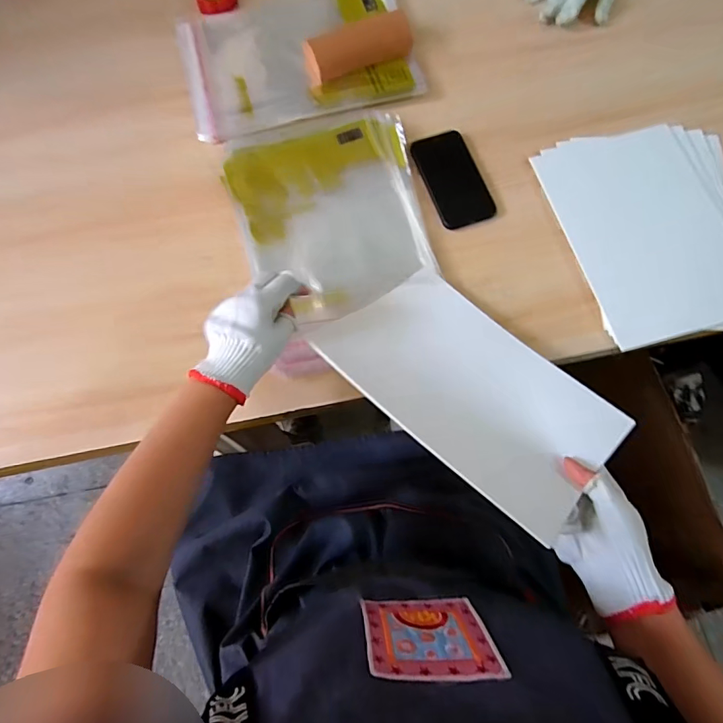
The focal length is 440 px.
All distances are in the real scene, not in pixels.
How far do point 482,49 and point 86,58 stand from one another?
27.18 inches

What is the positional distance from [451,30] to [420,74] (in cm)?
10.9

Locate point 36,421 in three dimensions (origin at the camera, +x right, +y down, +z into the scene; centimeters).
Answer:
(-41.5, 7.6, 55.8)

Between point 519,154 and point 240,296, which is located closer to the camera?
point 240,296

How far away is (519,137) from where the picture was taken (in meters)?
0.622

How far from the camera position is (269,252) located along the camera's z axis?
0.582m

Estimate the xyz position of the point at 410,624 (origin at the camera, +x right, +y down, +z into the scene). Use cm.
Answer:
(3.3, 17.7, 30.3)

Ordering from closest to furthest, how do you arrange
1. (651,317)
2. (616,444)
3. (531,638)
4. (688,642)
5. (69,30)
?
(531,638) → (688,642) → (616,444) → (651,317) → (69,30)

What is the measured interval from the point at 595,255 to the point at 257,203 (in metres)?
0.535

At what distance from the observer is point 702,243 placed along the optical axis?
59.9 cm

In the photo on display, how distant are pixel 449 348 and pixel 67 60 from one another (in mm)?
847

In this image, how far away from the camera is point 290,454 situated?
1.964 feet

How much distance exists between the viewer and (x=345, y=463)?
1.838 feet

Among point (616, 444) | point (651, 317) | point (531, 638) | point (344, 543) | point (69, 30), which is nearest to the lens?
point (531, 638)

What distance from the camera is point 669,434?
861 mm

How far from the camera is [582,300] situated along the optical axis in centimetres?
56.5

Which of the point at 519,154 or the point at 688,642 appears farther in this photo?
the point at 519,154

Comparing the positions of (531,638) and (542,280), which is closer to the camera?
(531,638)

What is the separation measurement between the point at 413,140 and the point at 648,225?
1.200ft

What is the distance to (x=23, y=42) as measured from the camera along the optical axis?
29.04 inches

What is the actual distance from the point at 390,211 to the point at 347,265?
0.315ft

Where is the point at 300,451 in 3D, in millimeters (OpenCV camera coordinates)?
(-83, 122, 602)

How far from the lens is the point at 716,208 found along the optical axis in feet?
1.896
